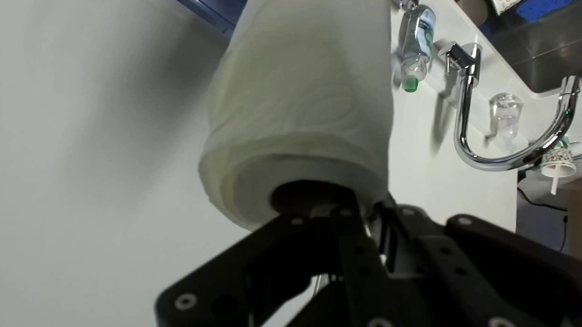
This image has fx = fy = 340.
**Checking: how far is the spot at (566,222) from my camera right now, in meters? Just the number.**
1.277

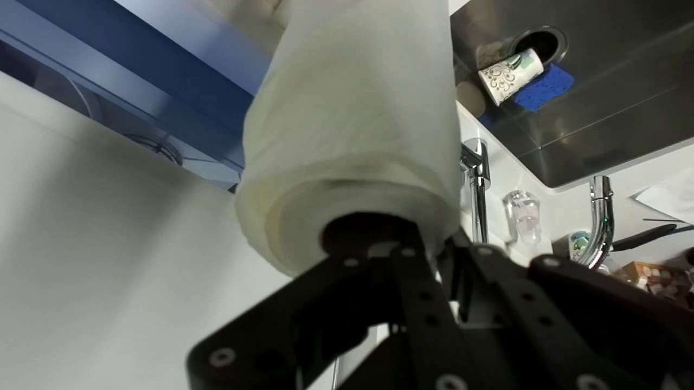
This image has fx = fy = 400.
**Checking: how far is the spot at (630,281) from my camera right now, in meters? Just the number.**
1.178

